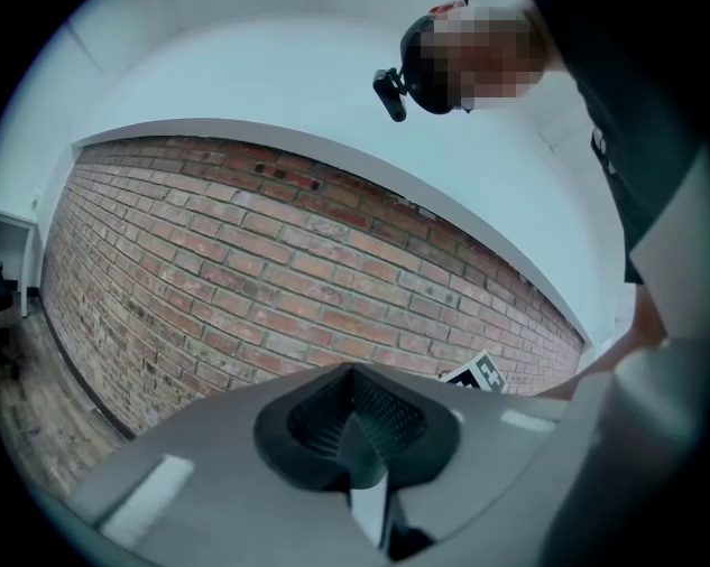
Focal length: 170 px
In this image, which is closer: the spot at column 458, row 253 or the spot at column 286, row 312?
The spot at column 286, row 312
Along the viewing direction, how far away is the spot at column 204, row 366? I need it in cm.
36.8 cm
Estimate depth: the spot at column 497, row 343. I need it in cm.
56.6 cm
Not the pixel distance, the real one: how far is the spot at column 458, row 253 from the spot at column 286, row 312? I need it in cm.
57.8 cm
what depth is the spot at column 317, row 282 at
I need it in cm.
44.5 cm
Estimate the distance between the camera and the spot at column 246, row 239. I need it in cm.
41.2 cm
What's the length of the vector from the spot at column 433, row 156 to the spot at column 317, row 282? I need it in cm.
47.2 cm
